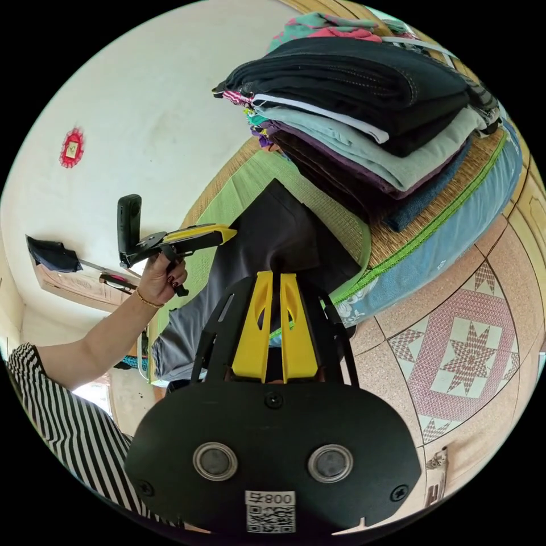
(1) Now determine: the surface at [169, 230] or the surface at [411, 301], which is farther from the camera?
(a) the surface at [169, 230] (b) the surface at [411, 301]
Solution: a
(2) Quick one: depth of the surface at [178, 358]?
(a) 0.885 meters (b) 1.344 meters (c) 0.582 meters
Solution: c
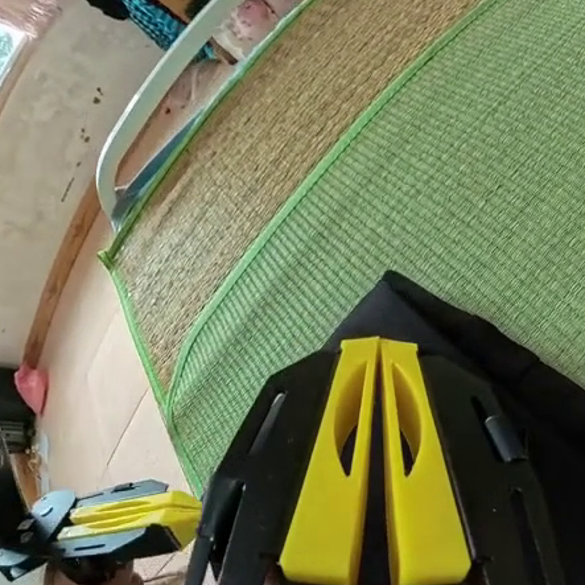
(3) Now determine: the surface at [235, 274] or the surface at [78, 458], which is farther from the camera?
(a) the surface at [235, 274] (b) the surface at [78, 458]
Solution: b
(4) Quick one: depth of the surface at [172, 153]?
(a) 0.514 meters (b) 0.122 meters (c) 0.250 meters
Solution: a
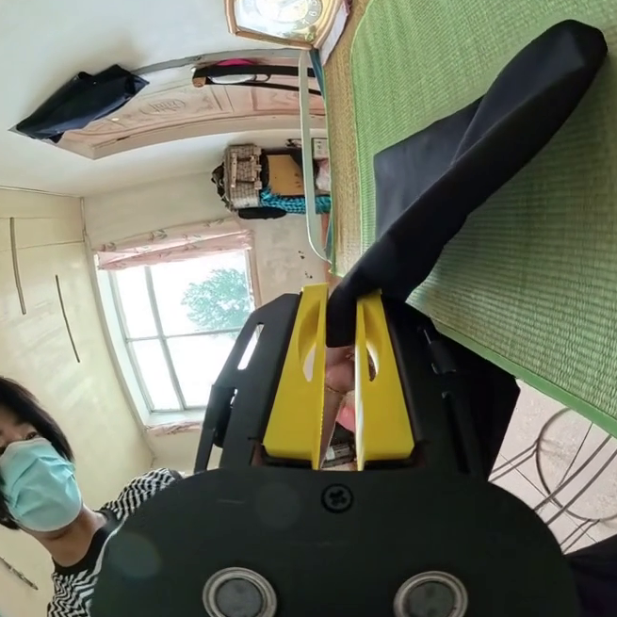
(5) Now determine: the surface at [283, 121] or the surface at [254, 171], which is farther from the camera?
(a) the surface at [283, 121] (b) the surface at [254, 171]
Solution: b
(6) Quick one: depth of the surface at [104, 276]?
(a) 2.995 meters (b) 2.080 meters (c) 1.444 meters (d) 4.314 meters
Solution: a
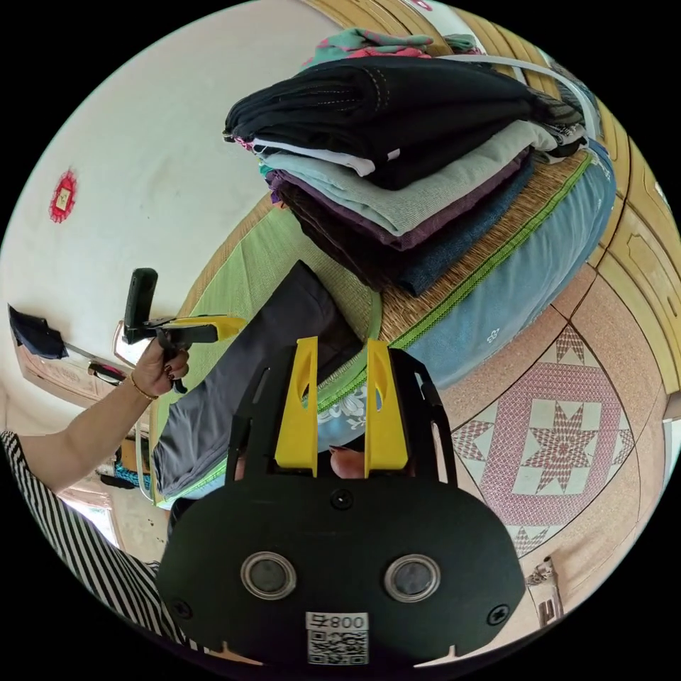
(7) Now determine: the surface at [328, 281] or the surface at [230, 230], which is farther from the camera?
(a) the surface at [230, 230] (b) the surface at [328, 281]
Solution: a
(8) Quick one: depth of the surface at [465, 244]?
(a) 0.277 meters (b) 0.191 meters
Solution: b
